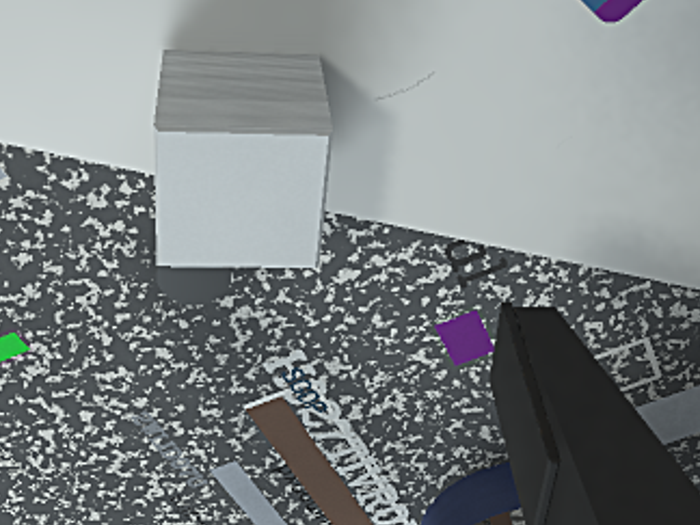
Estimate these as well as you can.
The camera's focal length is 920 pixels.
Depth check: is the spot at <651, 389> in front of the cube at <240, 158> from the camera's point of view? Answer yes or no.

No

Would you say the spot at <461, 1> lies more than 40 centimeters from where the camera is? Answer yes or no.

No

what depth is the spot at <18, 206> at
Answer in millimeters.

192

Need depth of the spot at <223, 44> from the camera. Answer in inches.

6.8

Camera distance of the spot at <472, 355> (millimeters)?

234

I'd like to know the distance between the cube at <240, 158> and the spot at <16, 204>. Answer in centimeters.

6.4

